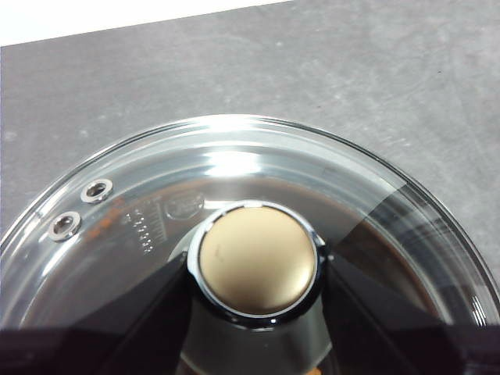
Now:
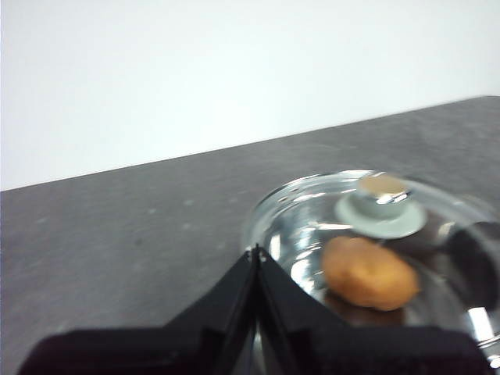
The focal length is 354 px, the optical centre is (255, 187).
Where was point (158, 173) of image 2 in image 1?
out of view
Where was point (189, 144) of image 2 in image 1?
[30, 23]
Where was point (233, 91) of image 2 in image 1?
out of view
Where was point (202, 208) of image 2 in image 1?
[36, 146]
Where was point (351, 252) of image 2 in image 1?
hidden
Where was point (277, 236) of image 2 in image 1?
hidden
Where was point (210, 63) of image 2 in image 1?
out of view
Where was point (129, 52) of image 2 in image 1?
out of view
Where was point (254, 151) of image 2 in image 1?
[134, 42]
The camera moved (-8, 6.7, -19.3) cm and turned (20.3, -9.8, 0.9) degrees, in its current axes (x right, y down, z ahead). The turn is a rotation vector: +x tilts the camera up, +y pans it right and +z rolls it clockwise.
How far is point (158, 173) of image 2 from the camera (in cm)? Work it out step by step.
Match in image 1: out of view, so can't triangulate
Estimated depth: about 73.4 cm
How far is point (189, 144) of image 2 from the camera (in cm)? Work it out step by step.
Match in image 1: (30, 23)
Lens distortion: small
Without the rotation = (30, 23) rotated by (-20.3, 9.8, -0.9) degrees = (121, 169)
Shift in x = 121 - 189 = -68 px
Pixels from centre = 121 - 255 = -134 px
Depth = (focal length * move right - pixels from centre * move ahead) / shift = (354 * (-8) - (-134) * (-19.3)) / (-68) = (-2832 - 2586.2) / (-68) = -5418.2 / (-68) = 79.7 cm
